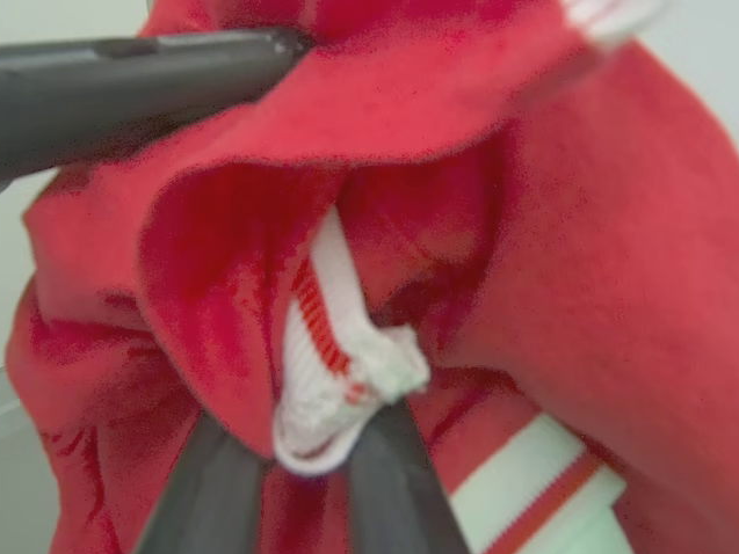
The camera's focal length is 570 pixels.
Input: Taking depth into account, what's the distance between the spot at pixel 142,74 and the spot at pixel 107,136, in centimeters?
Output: 1 centimeter
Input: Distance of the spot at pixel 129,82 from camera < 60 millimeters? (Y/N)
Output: N
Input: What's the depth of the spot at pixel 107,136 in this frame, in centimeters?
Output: 8 centimeters
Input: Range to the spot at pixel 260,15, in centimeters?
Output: 10 centimeters
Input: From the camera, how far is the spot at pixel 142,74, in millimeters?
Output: 78 millimeters
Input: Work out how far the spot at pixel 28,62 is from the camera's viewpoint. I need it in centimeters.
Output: 7 centimeters
